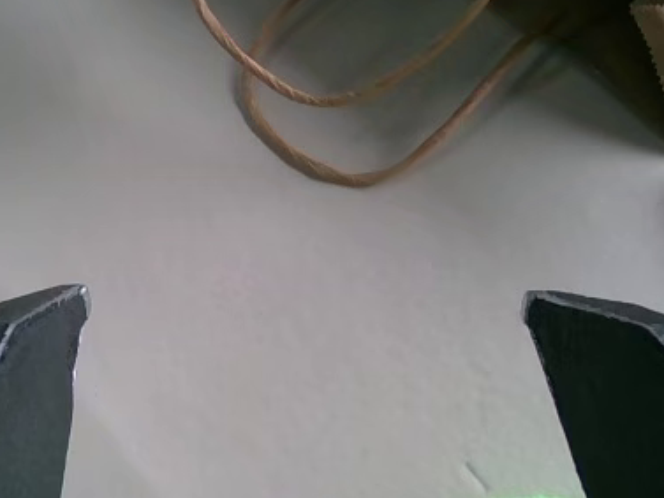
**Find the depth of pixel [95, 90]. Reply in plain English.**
Relative to the camera, pixel [95, 90] sits at a depth of 23.6 cm.

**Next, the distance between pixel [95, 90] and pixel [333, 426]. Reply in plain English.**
The distance from pixel [95, 90] to pixel [333, 426] is 14.0 cm.

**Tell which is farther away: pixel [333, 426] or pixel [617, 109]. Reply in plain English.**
Depth comparison of pixel [333, 426] and pixel [617, 109]: the farther is pixel [617, 109].

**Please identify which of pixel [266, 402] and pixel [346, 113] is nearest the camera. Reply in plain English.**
In the depth comparison of pixel [266, 402] and pixel [346, 113], the closer one is pixel [266, 402].

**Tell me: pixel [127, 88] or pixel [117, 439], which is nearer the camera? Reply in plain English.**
Depth-wise, of pixel [127, 88] and pixel [117, 439], the nearer is pixel [117, 439].

